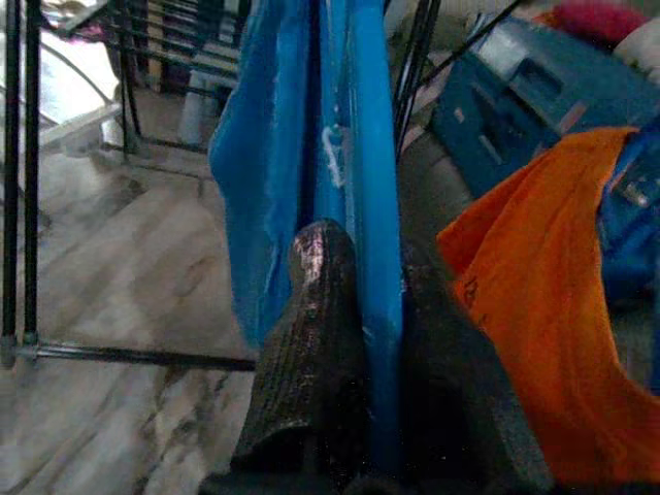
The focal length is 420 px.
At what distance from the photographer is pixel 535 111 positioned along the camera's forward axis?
71.4 centimetres

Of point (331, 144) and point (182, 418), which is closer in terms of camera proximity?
point (331, 144)

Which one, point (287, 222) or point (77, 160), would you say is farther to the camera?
point (77, 160)

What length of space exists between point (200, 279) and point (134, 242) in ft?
0.62

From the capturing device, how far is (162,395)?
794mm

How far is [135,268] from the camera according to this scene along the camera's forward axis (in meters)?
0.97

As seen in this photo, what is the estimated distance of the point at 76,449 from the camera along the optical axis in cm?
69.1

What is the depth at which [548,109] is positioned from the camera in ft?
2.26

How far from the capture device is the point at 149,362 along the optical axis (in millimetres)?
798

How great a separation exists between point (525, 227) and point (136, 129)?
1.28 metres

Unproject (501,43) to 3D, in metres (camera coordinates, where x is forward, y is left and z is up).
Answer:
(0.843, -0.346, 0.401)

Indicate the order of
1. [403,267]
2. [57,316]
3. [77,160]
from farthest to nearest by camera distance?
[77,160], [57,316], [403,267]

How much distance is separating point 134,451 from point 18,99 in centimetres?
58.5

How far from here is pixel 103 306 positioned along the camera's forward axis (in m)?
0.87

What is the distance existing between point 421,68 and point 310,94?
614mm

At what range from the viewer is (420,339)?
61 millimetres

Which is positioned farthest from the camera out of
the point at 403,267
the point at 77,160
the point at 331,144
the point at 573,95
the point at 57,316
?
the point at 77,160

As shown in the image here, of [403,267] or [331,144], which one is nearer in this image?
[403,267]

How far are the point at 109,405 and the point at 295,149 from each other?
766 mm

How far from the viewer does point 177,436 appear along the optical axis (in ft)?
2.47

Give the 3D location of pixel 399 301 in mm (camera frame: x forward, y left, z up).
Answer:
(66, -11, -9)

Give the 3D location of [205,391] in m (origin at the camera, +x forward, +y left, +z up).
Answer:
(0.823, 0.244, -0.292)

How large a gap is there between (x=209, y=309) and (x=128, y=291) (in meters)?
0.18
